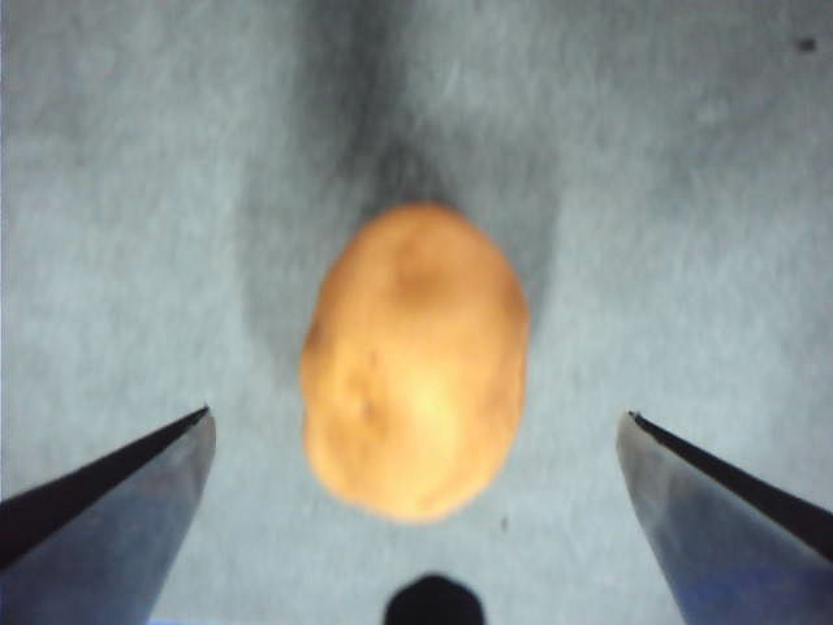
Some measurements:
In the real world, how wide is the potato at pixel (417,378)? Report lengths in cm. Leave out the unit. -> 6.2
